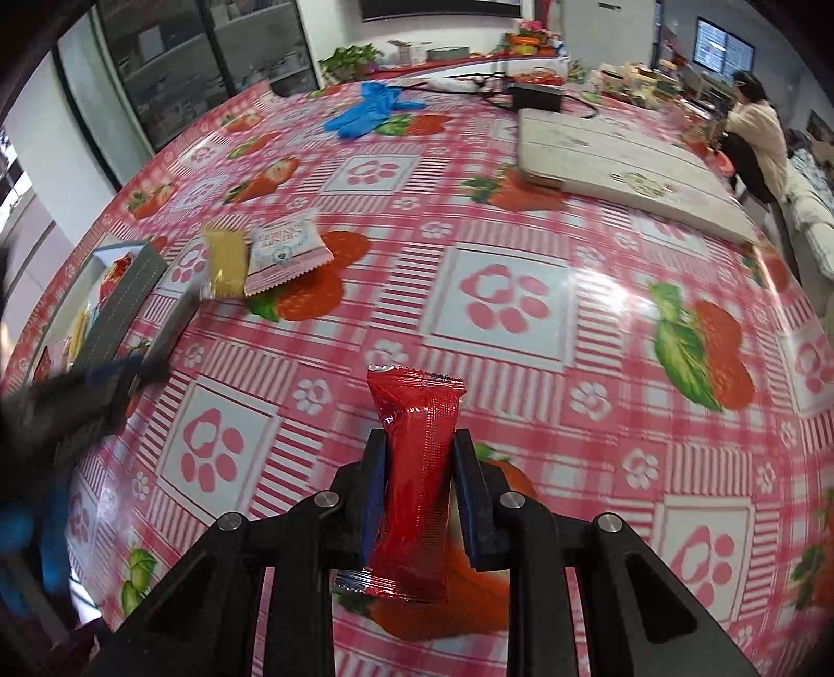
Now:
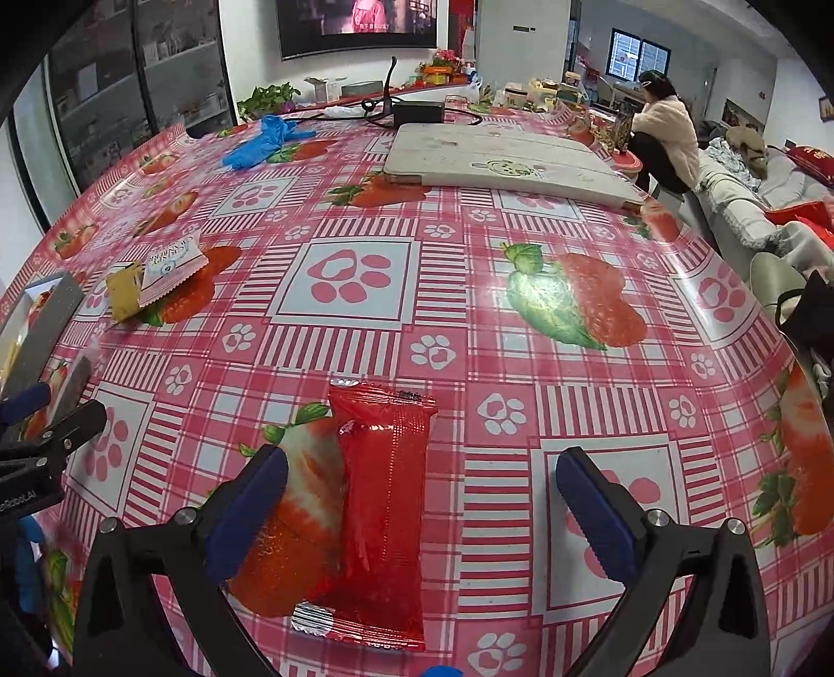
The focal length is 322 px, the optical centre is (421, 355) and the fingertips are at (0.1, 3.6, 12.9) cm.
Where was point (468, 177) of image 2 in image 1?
[609, 191]
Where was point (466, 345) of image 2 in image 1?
[618, 396]
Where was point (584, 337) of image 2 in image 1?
[708, 397]
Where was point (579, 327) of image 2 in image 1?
[707, 386]
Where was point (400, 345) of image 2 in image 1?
[562, 389]
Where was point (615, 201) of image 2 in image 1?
[737, 239]
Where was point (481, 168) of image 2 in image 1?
[619, 182]
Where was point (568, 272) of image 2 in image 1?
[701, 323]
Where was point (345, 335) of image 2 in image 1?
[509, 372]
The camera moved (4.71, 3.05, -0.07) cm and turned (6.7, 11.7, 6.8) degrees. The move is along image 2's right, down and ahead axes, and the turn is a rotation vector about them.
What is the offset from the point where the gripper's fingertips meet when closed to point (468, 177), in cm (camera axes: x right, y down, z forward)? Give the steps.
Match in image 1: (609, 191)
Lens distortion: too large to triangulate
Depth ~ 23.1 cm
Right of the camera ~ 3.8 cm
Down from the camera ~ -14.5 cm
Offset = (right, down, depth) - fingertips = (3.8, -14.5, 23.1) - (0.1, 3.6, 12.9) = (3.7, -18.1, 10.2) cm
Between the fingers? no
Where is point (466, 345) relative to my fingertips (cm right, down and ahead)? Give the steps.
Match in image 1: (618, 396)
Lens distortion: too large to triangulate
Depth ~ 14.4 cm
Right of the camera = (x - centre x) * depth / focal length = (466 - 421) * 14.4 / 322 = 2.0 cm
Down from the camera = (y - centre y) * depth / focal length = (345 - 355) * 14.4 / 322 = -0.4 cm
Offset = (right, down, depth) - fingertips = (2.0, -0.4, 14.4) - (0.1, 3.6, 12.9) = (1.9, -4.0, 1.5) cm
Between the fingers? no
